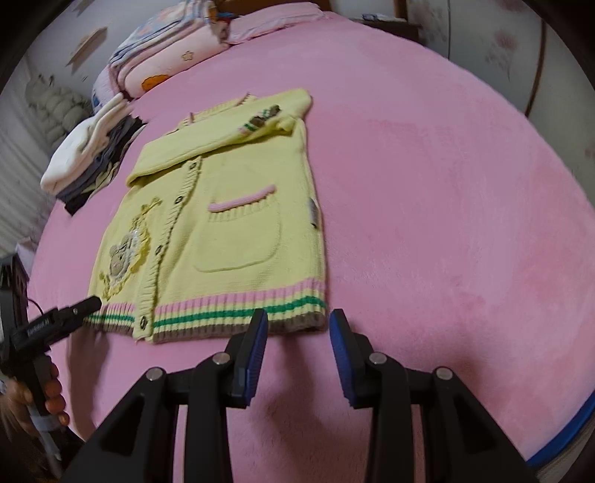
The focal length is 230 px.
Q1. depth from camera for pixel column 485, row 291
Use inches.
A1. 4.8 in

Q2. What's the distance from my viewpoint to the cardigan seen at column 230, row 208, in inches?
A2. 8.2 in

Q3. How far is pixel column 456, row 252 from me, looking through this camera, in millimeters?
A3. 140 mm

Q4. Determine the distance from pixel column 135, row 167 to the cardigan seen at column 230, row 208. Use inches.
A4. 10.8 in

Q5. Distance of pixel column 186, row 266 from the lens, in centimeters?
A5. 18.6 cm

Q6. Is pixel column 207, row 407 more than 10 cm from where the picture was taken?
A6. no

